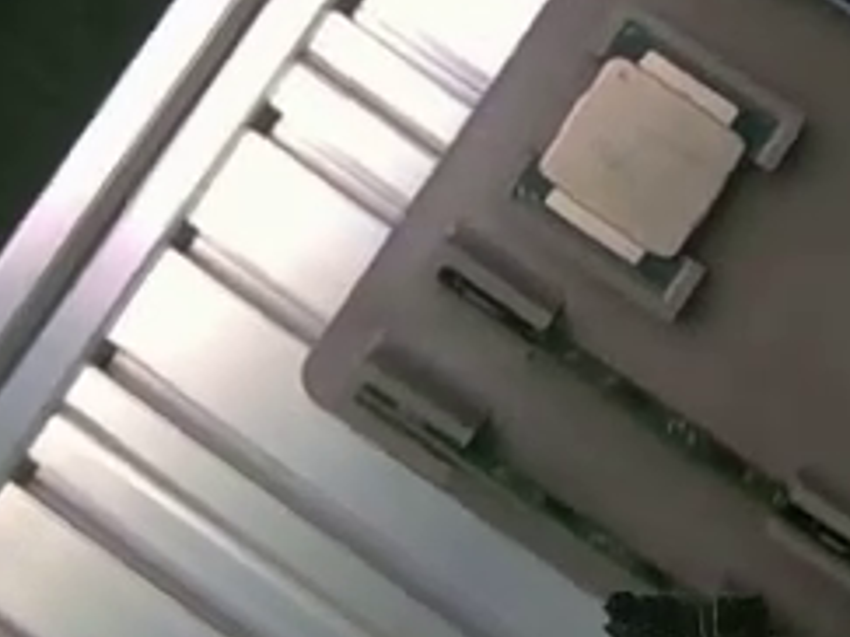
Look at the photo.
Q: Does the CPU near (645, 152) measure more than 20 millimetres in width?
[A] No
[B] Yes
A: [B]
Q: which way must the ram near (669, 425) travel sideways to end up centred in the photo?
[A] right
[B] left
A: [B]
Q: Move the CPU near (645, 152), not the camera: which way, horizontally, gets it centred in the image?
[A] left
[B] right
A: [A]
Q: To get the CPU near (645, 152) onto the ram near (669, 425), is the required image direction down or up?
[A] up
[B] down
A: [B]
